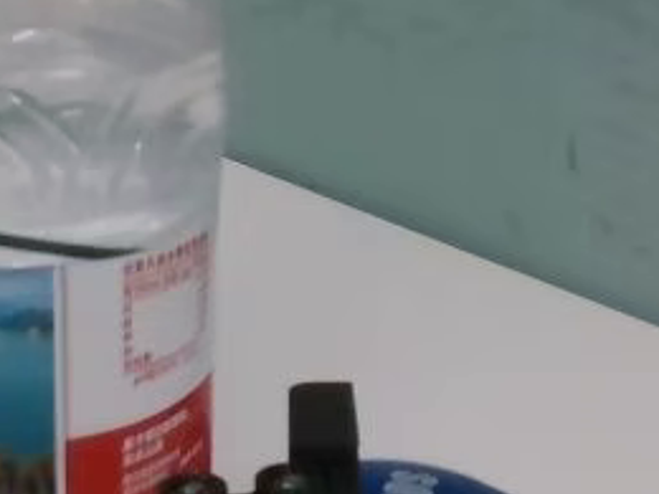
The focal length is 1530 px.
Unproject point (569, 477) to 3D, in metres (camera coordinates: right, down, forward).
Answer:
(0.065, 0.062, 0.422)

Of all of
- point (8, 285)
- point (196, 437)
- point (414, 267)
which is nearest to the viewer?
point (8, 285)

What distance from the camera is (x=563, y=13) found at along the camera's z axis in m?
0.512

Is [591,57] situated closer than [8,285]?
No

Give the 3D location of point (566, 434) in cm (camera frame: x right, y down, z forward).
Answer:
(6.8, 5.4, 44.4)

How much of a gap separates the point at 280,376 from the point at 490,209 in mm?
128

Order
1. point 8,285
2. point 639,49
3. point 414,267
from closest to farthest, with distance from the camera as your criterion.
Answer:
point 8,285, point 639,49, point 414,267

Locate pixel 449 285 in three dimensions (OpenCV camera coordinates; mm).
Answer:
(42, 13, 535)

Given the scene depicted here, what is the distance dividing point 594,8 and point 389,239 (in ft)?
0.388

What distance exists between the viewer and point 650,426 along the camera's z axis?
452 mm

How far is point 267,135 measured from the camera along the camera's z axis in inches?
24.68

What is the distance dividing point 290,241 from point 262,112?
8.4 cm

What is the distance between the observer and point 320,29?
0.590 meters

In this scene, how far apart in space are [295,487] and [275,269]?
1.276 ft

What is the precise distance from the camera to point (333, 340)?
491 mm

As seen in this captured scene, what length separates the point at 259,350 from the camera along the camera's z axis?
0.480 metres

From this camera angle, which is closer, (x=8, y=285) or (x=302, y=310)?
(x=8, y=285)

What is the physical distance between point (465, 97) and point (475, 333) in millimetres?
96

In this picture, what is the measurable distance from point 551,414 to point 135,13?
256 mm

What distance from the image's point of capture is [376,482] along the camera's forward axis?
339mm

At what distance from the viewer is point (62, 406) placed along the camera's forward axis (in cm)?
24.2

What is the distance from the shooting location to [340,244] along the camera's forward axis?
1.839ft

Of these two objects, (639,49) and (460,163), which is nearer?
(639,49)
